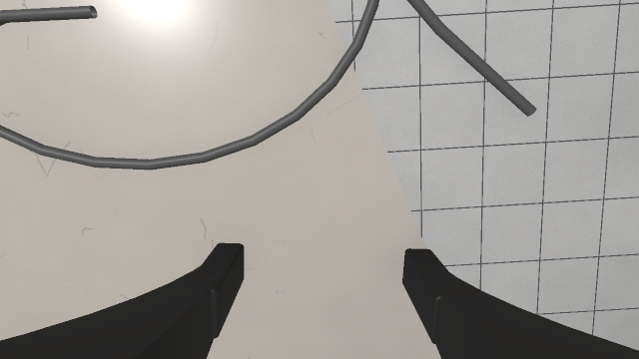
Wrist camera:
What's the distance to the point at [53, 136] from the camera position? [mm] About 122 millimetres from the camera.
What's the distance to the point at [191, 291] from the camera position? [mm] About 88 millimetres from the camera.
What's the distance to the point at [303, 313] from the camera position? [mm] About 134 millimetres from the camera.
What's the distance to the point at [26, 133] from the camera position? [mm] About 122 millimetres from the camera.
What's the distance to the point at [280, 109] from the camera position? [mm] About 121 millimetres from the camera.
